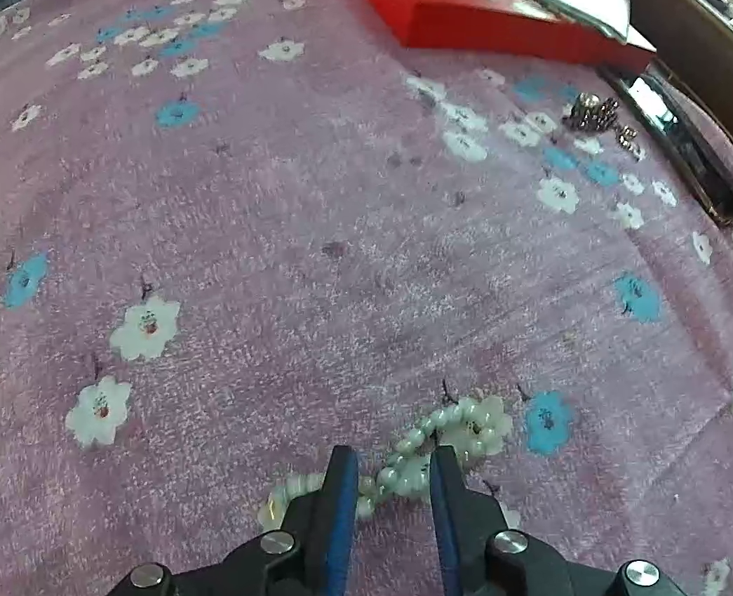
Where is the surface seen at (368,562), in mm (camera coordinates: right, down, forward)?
(0, 80, 114)

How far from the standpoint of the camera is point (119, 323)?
0.454ft

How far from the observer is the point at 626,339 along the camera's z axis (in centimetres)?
16.4

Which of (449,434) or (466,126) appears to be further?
(466,126)

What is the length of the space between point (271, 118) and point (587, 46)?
0.245m

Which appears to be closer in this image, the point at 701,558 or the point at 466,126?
the point at 701,558

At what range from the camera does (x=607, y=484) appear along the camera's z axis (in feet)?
0.438

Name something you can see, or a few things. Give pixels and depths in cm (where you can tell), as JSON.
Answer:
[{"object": "black-framed mirror", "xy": [687, 154]}, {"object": "pink flowered cloth", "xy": [273, 217], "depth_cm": 16.7}, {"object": "red box", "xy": [469, 13], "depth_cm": 22.5}, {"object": "white pearl strand", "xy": [462, 431]}]

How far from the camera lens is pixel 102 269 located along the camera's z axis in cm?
14.7

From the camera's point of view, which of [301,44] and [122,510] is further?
[301,44]

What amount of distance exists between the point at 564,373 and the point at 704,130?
29.4 centimetres

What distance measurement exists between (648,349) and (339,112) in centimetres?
18.4

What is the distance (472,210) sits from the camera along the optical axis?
18.2 centimetres

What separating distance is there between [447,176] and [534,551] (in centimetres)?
16.0

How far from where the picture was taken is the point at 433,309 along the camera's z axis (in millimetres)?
157

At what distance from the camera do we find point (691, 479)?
13.7 centimetres

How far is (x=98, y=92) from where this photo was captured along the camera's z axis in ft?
0.642

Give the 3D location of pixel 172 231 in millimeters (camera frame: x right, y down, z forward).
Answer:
(-77, -28, 158)
